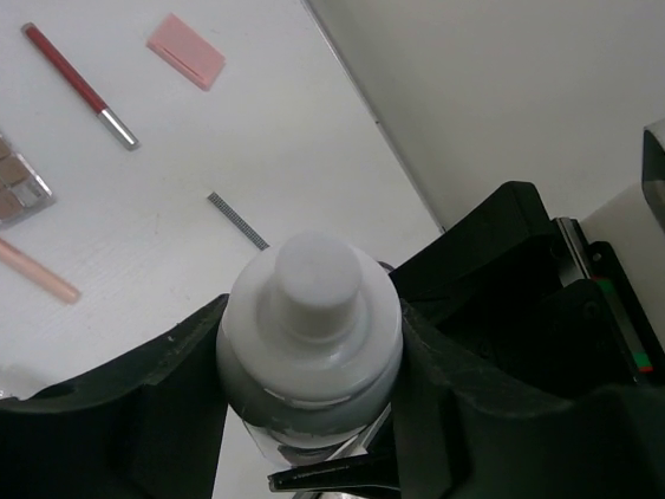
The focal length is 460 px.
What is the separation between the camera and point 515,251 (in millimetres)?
147

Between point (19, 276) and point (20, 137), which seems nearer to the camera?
point (19, 276)

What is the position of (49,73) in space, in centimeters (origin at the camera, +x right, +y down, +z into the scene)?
(-25.3, -15.7, 40.6)

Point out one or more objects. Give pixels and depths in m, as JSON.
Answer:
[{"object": "red pencil", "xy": [78, 84], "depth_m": 0.412}, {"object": "peach pencil", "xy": [12, 257], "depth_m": 0.348}, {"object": "grey pencil", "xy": [239, 219], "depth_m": 0.492}]

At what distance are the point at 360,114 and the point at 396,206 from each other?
0.144 m

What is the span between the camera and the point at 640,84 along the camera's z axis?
56.3 cm

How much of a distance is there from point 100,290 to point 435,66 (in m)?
0.555

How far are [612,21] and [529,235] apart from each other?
555 mm

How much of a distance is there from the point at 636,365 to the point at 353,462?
0.296 ft

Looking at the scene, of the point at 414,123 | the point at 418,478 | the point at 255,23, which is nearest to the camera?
the point at 418,478

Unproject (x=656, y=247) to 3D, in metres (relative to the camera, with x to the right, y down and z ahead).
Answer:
(0.091, 0.000, 0.130)

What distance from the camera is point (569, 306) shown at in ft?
0.466

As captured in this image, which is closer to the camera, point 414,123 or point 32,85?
point 32,85

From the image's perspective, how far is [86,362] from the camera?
369mm

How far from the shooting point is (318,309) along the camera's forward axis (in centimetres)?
9.4

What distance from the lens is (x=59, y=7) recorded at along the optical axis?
428 millimetres

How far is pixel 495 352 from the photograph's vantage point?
171 millimetres

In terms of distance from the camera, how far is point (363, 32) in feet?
2.368
